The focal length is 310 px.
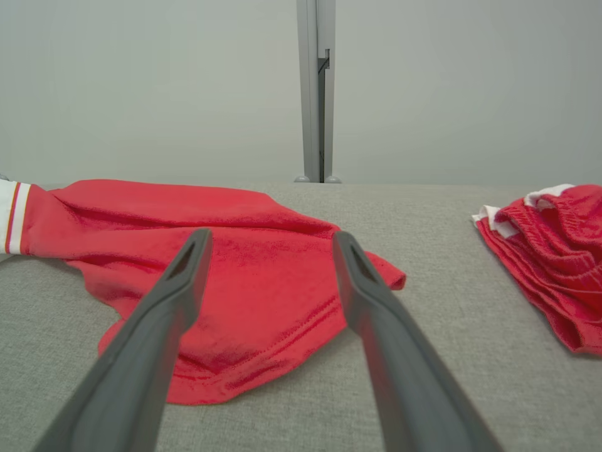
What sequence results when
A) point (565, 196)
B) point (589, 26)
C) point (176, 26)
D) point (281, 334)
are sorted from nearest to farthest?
point (281, 334) → point (565, 196) → point (589, 26) → point (176, 26)

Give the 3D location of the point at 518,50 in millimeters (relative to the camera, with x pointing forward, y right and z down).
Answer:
(528, 368, -296)

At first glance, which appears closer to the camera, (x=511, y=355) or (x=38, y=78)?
(x=511, y=355)

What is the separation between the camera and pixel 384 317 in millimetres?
74

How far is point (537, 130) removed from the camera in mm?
589

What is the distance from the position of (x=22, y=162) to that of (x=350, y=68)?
975mm

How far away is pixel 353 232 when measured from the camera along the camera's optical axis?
0.296 m

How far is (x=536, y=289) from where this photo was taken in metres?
0.221

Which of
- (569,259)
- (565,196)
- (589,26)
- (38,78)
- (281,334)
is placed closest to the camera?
(281,334)

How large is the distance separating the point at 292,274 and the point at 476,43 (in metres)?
0.566

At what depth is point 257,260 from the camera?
0.689 ft

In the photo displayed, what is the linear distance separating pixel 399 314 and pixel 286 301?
0.120m

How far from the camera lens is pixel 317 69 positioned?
605mm

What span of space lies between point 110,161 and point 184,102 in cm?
29.9

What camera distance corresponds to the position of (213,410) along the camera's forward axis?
0.534 feet

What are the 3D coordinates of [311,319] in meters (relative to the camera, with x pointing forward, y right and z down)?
(0.179, 0.006, 0.054)

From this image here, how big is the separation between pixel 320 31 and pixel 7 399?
0.648 metres

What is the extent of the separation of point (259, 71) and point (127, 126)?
0.366m

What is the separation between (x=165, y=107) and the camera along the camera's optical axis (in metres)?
0.676

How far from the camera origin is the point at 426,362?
64mm

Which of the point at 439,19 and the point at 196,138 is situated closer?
the point at 439,19

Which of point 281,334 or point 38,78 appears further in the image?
point 38,78

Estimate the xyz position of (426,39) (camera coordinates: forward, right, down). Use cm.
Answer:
(54.0, 21.7, -32.5)
